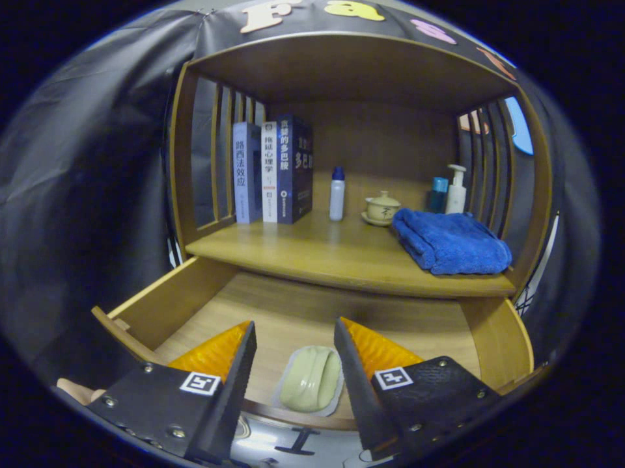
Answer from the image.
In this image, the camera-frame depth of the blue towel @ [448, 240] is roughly 240 mm.
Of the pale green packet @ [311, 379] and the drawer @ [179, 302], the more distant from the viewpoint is the drawer.
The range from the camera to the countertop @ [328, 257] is 293 mm.
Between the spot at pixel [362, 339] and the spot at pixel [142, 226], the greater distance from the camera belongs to the spot at pixel [142, 226].
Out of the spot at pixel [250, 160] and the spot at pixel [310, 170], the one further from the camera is the spot at pixel [310, 170].
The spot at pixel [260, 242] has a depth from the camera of 336 mm.
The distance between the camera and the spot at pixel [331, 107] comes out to 476 mm.
